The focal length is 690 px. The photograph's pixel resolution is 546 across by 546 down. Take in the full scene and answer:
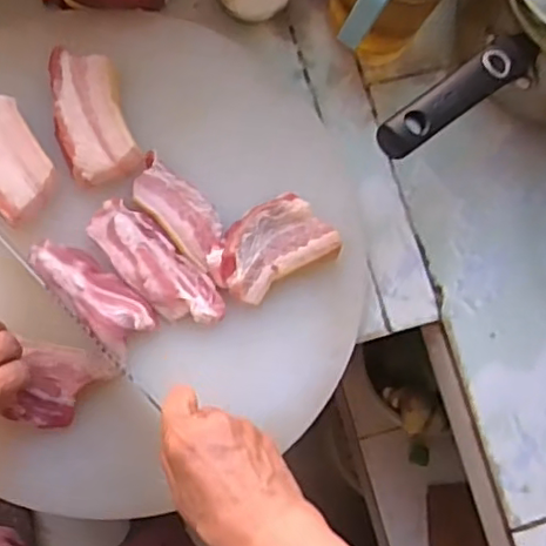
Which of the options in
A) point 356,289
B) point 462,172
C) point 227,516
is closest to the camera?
point 227,516

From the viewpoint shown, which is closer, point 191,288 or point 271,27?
point 191,288

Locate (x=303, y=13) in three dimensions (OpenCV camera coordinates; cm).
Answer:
(2.4, -23.5, 66.6)

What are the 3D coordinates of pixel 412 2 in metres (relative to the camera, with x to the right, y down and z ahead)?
(0.112, -0.222, 0.622)

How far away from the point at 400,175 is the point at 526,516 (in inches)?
12.27

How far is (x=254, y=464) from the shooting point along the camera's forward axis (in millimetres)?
412

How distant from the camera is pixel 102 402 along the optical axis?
1.688 feet

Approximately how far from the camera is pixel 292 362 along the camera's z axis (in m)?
0.572

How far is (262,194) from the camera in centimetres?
61.6

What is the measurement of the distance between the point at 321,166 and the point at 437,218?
0.115 meters

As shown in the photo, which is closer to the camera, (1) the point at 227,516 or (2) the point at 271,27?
(1) the point at 227,516

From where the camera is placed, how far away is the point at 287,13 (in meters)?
0.665

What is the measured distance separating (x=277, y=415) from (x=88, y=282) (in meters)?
0.188

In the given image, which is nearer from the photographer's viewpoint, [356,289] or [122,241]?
[122,241]

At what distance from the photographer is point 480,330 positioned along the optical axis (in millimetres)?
644

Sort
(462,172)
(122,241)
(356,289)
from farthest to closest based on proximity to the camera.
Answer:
(462,172) → (356,289) → (122,241)

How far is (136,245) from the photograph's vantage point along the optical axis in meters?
0.543

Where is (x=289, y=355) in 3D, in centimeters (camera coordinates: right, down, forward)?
(1.2, 6.8, 57.4)

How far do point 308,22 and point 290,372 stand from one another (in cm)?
32.3

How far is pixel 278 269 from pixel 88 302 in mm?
153

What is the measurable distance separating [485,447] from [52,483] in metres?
0.368

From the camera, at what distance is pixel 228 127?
63.3 centimetres

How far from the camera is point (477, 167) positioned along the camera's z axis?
0.672 m
